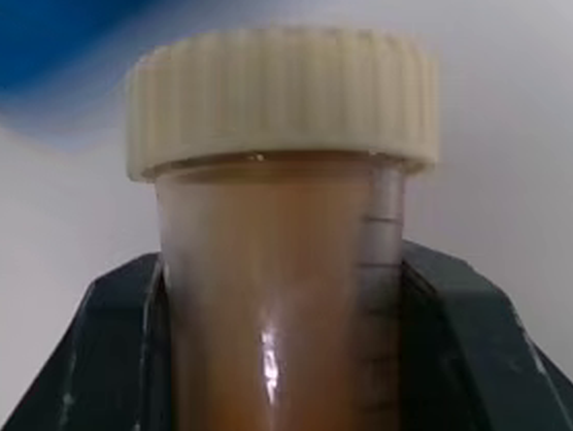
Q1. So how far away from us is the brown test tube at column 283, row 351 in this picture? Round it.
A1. 3 inches

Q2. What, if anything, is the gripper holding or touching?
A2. A capped tube with brownish-orange contents

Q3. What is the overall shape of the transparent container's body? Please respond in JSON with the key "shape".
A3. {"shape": "cylindrical"}

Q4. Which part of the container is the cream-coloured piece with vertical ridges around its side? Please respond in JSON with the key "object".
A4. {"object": "screw cap"}

